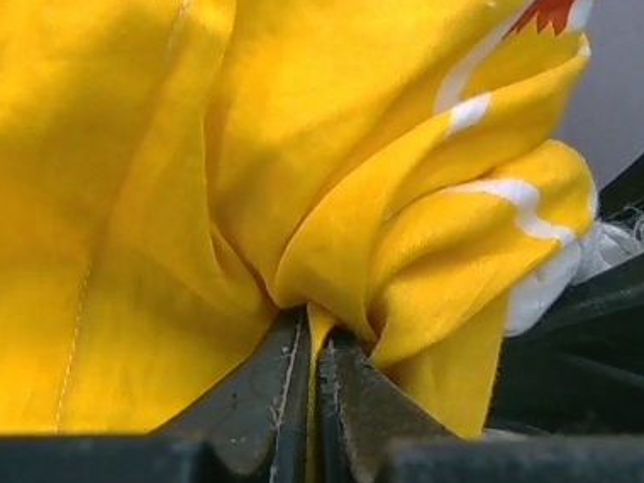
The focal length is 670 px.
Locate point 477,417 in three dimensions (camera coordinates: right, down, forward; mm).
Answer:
(31, 35, 131)

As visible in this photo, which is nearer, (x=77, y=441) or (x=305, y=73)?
(x=77, y=441)

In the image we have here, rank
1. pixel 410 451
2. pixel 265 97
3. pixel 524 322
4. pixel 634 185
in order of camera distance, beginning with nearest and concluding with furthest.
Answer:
pixel 410 451 < pixel 265 97 < pixel 524 322 < pixel 634 185

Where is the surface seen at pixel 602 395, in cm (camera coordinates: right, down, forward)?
(6.3, 3.5, 15.0)

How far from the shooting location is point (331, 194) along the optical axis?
12.2cm

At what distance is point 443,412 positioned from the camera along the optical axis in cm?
12.8

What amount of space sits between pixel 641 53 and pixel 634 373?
0.561 meters

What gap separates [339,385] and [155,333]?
5.2 cm

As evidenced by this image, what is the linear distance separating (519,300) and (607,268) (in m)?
0.027

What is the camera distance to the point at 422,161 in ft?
0.413

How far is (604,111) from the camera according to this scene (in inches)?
26.25

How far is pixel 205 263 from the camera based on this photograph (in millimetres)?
128

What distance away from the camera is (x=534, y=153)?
0.139 metres

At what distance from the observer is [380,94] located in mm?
121

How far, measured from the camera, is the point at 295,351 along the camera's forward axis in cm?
11.3

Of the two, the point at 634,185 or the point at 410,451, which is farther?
the point at 634,185
